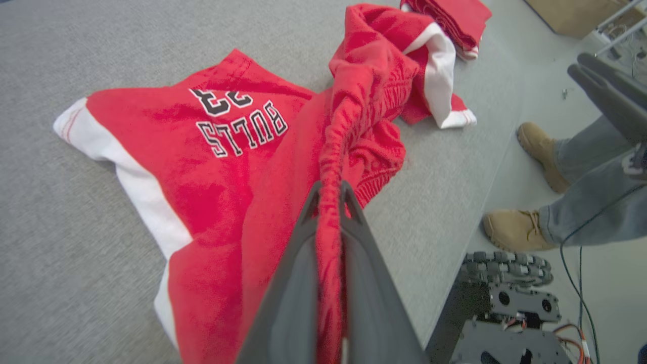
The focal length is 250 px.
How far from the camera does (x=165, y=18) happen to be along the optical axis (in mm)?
226

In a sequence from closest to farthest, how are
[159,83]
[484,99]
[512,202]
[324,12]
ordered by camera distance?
[159,83], [324,12], [484,99], [512,202]

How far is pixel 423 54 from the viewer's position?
19.8cm

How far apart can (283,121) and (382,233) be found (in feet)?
0.392

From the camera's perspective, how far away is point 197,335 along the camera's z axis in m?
0.122

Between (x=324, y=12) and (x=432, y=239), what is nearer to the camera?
(x=432, y=239)

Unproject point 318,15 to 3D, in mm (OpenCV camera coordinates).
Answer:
(-5, -190, 290)

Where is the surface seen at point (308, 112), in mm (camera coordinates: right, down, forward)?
(-10, -40, 160)

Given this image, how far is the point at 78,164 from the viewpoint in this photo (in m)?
0.152

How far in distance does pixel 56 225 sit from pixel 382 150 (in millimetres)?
205

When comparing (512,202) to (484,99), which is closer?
(484,99)

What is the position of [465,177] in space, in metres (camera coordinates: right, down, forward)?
(0.156, 0.004, 0.268)

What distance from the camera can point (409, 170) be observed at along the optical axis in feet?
0.772

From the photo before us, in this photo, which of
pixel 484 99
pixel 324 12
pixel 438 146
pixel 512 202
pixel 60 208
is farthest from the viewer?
pixel 512 202

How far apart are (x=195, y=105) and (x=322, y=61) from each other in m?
0.145

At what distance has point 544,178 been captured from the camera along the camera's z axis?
32.34 inches

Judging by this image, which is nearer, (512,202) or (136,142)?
(136,142)

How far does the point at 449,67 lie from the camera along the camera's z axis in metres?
0.200

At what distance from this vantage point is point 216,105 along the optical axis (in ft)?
0.546

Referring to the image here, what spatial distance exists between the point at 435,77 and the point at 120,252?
0.841 feet

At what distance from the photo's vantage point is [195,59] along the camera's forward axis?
21.1 cm
